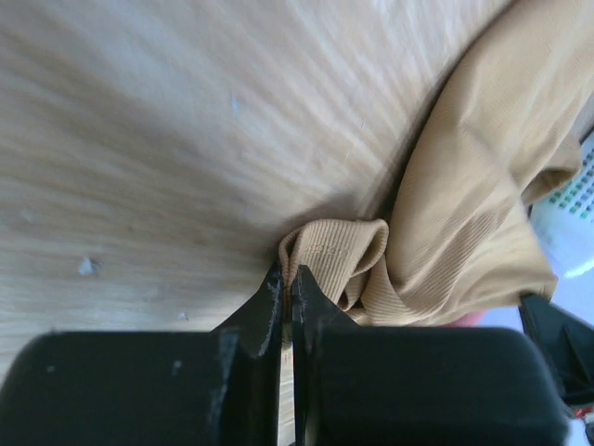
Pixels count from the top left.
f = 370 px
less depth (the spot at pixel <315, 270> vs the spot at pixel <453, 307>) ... spot at pixel <315, 270>
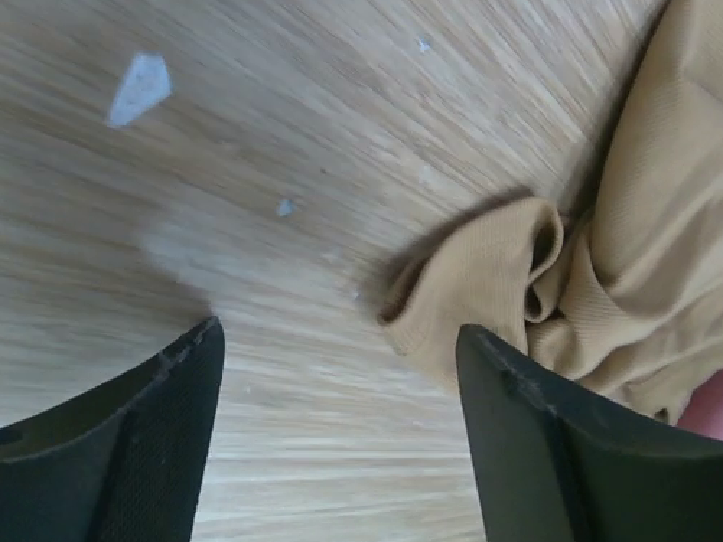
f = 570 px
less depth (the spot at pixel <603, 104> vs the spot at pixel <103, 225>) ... spot at pixel <103, 225>
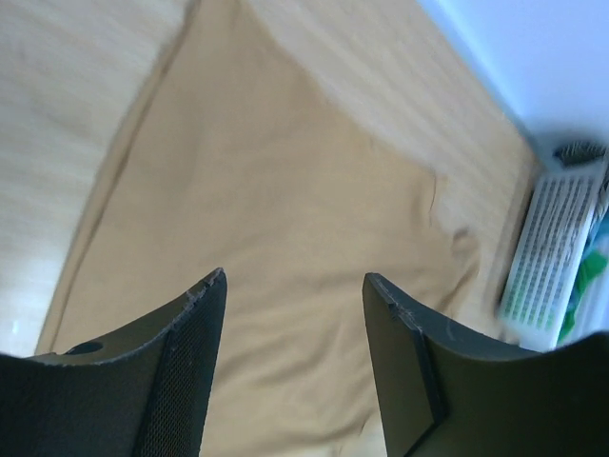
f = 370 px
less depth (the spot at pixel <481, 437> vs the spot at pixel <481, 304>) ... spot at pixel <481, 437>
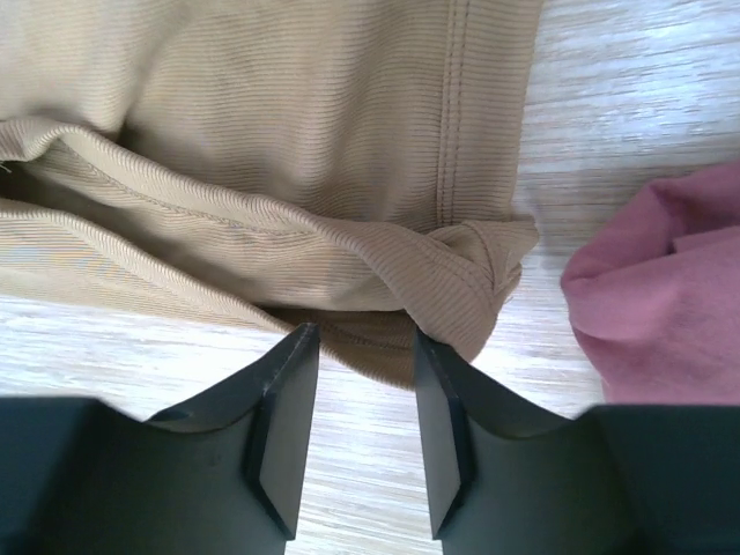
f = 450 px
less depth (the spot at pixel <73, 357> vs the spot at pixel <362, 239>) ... spot at pixel <362, 239>
